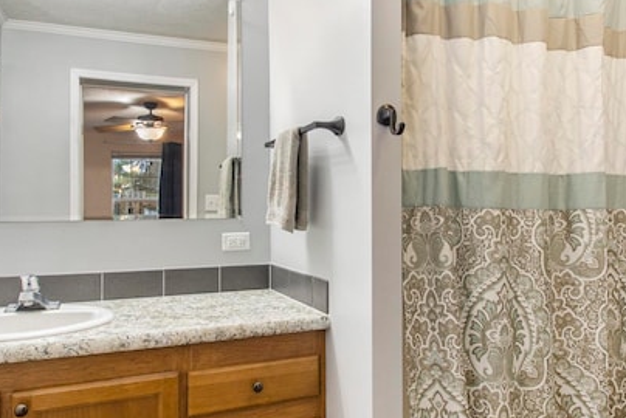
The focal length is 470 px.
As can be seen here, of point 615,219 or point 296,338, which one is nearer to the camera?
point 296,338

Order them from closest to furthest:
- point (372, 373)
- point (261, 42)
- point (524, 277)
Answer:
point (372, 373) → point (524, 277) → point (261, 42)

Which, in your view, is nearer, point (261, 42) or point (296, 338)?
point (296, 338)

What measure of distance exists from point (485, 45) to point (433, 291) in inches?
33.1

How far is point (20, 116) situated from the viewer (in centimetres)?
177

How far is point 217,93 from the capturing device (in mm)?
2068

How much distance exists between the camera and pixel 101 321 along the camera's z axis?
1.48 meters

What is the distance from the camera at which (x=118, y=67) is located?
6.25 ft

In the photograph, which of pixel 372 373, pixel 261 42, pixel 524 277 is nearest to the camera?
pixel 372 373

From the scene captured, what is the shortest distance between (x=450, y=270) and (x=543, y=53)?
0.84 m

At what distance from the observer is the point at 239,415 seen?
4.96ft

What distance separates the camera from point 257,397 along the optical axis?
153cm

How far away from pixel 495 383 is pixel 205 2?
6.17 ft

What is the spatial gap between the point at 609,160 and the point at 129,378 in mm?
1912

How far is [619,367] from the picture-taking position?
6.40ft

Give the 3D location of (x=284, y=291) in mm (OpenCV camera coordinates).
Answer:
(-125, 348, 1988)

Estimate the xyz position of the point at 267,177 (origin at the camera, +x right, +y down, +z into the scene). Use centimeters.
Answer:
(-21, -14, 215)

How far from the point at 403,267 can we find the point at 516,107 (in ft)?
2.28

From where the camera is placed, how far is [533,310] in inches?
65.7

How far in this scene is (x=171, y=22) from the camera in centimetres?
199

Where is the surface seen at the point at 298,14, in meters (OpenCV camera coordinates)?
(-0.06, -0.76, 1.84)

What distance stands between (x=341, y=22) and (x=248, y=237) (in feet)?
3.32
